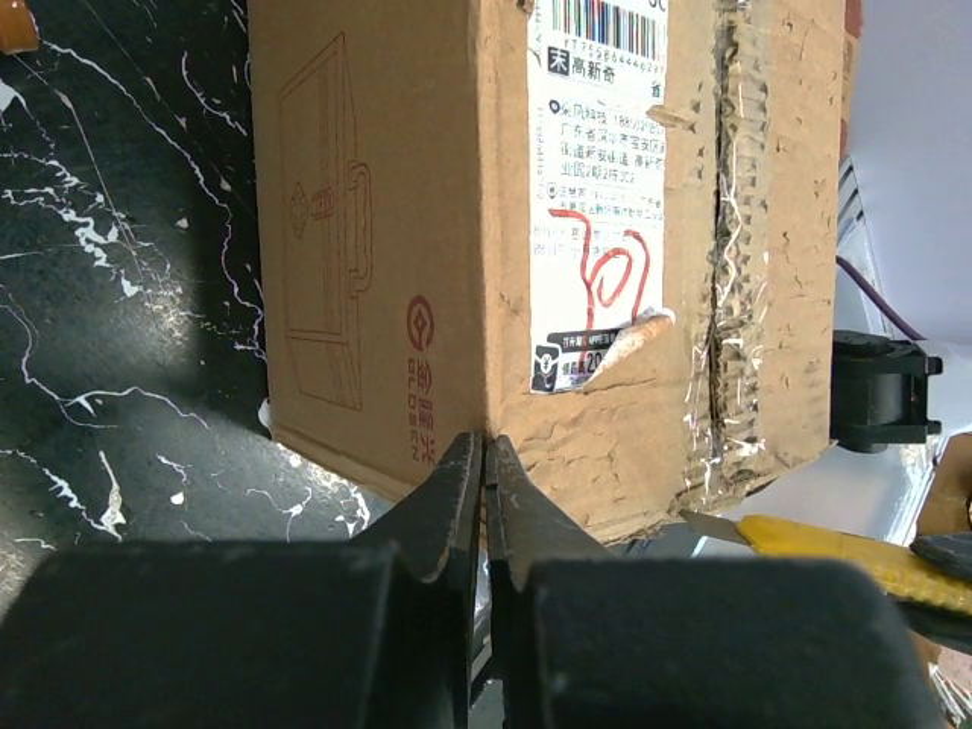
> Taking error as where the robot ended minus where it should be, in image x increasing rightward: if it should be at the white label at (599, 52) but ended at the red printed logo at (419, 319), is the error positive or negative?
negative
> Shifting the white label at (599, 52) which way, left or right in the camera view, would widen the horizontal gap between it and the red printed logo at (419, 319)?
right
> Pushing a blind up over this picture from the bottom, which disappears first: the red printed logo at (419, 319) or the white label at (599, 52)?
the red printed logo
